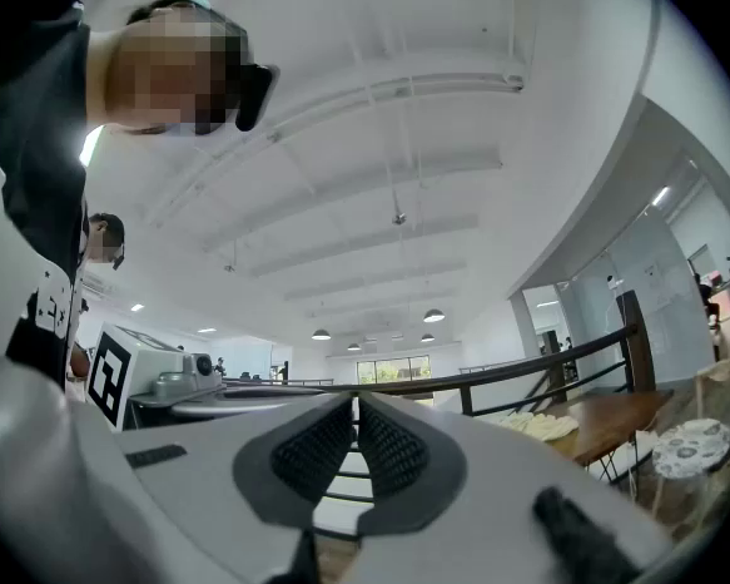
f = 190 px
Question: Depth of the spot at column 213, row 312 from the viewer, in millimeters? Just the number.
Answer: 3755

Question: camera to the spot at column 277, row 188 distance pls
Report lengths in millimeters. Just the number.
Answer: 2583

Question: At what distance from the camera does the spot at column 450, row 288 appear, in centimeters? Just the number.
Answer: 584.2

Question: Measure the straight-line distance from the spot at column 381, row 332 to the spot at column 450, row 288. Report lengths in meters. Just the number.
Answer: 3.112

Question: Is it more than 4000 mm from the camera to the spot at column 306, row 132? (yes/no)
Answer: No

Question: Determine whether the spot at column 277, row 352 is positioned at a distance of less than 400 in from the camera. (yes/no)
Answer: Yes

